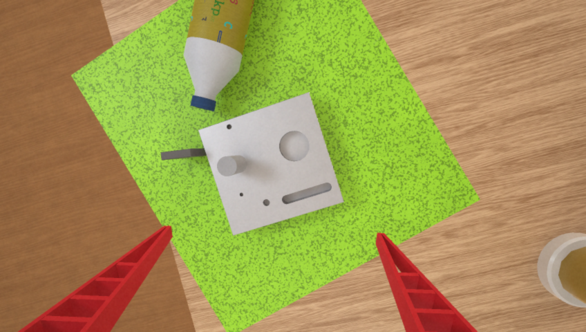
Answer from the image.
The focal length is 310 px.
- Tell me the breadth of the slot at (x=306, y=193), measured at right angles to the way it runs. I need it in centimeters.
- 1.1 centimetres
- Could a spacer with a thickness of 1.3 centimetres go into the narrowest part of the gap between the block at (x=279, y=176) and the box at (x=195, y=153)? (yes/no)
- no
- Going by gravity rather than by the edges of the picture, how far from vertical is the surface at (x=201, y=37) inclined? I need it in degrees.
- 82°
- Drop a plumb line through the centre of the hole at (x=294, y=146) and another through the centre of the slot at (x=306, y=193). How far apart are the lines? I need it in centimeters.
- 6.0 centimetres
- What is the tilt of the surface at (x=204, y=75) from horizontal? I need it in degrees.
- 31°
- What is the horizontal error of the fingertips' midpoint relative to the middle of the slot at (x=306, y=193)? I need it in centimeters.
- 1.6 centimetres
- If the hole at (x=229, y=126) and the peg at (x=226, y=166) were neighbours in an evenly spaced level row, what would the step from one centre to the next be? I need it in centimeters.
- 4.8 centimetres
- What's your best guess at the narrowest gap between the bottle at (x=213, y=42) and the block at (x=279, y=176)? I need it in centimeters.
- 1.7 centimetres
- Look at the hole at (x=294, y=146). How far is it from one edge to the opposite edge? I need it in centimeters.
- 3.8 centimetres
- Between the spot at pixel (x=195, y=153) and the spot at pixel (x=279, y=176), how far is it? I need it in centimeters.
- 10.7 centimetres
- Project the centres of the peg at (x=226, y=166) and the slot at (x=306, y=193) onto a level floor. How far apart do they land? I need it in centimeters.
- 9.3 centimetres
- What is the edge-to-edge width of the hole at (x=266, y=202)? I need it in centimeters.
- 0.9 centimetres
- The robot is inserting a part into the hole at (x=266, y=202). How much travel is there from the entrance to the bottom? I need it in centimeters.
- 0.9 centimetres
